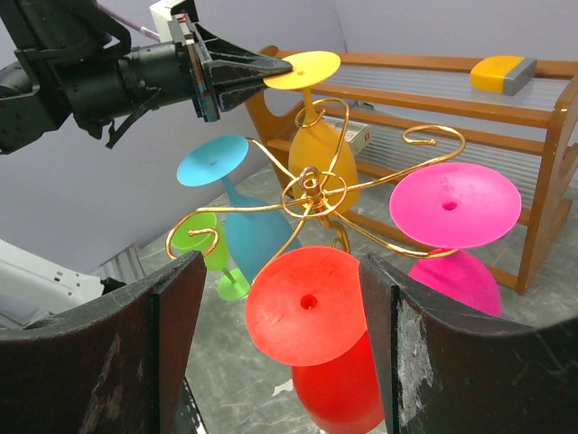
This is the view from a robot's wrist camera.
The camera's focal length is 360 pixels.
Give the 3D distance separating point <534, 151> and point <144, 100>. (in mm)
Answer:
roughly 477 millimetres
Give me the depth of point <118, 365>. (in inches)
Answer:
roughly 3.0 inches
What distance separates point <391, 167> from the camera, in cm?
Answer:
roughly 56.1 centimetres
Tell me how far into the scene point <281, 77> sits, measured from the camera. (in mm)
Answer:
roughly 338 millimetres
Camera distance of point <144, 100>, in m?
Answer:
roughly 0.331 metres
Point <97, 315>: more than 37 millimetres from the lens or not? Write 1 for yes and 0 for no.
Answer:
1
